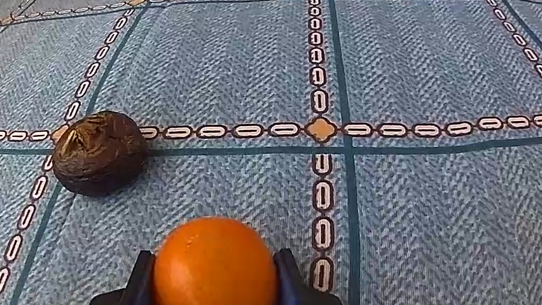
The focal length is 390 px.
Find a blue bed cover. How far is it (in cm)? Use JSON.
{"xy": [441, 224], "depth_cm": 12.4}
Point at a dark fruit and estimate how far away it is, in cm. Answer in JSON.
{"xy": [100, 153], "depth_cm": 15.1}
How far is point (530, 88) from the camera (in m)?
0.15
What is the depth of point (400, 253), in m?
0.12
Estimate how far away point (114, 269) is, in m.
0.14
